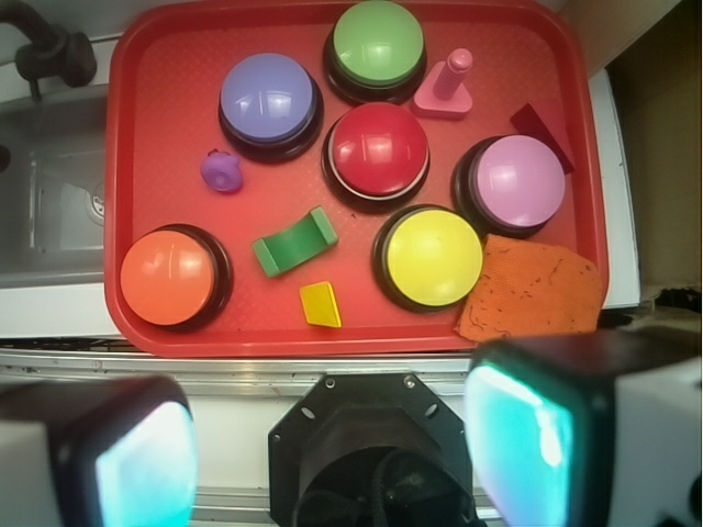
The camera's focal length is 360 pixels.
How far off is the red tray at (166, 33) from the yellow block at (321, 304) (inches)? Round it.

around 11 inches

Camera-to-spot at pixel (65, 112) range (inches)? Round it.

around 12 inches

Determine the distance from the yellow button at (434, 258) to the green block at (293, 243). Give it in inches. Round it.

around 4 inches

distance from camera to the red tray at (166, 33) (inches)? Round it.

around 12 inches

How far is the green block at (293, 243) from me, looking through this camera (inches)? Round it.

around 11 inches

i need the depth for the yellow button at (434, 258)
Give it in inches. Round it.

around 10 inches

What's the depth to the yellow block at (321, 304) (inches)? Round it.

around 10 inches

